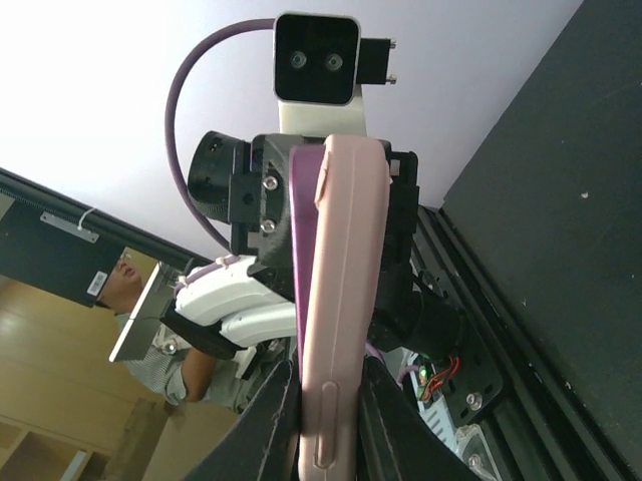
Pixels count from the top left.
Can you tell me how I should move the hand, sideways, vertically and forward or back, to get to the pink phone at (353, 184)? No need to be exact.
right: 0 cm; up: 5 cm; forward: 0 cm
